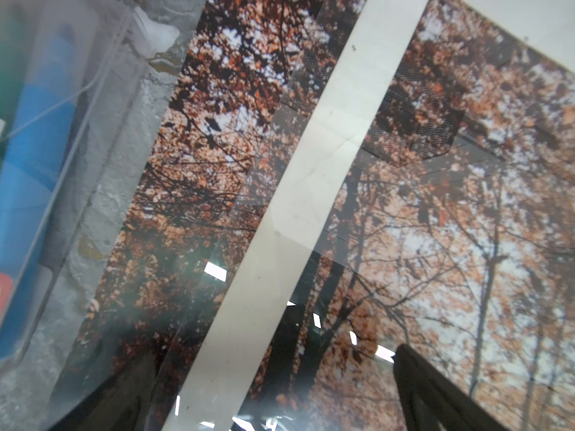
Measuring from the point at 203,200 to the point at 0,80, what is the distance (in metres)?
0.078

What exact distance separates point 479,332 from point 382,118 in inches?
3.97

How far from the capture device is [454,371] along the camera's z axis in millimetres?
111

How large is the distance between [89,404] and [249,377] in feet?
0.181

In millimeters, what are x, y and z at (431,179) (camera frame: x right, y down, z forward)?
(65, -15, 115)

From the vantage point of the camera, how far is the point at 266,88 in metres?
0.106

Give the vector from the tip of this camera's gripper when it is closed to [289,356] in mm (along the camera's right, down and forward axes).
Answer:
(7, 3, 9)

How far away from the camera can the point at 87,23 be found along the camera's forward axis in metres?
0.095

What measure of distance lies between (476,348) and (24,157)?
0.196 m

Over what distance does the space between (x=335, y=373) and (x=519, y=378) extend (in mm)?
87

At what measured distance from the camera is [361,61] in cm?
11.2

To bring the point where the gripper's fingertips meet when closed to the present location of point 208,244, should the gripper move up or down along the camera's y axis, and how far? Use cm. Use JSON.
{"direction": "up", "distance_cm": 4.2}

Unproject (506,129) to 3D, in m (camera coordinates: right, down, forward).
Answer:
(0.103, -0.038, 0.121)

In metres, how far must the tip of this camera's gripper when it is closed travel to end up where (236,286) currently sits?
0.030

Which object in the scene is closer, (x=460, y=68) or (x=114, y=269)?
(x=114, y=269)

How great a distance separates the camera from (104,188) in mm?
97

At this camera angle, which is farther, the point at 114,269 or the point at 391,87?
the point at 391,87

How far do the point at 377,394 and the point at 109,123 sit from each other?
0.516 ft

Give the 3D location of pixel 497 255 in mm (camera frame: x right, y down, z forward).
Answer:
(97, 17, 117)

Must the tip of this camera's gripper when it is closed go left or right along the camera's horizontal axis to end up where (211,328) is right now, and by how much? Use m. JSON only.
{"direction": "left", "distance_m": 0.026}

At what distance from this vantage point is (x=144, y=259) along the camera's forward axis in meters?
0.095

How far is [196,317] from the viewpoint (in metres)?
0.097

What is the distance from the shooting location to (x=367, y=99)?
112 mm

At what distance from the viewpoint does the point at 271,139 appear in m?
0.106

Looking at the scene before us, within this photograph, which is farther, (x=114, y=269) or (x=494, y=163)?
(x=494, y=163)
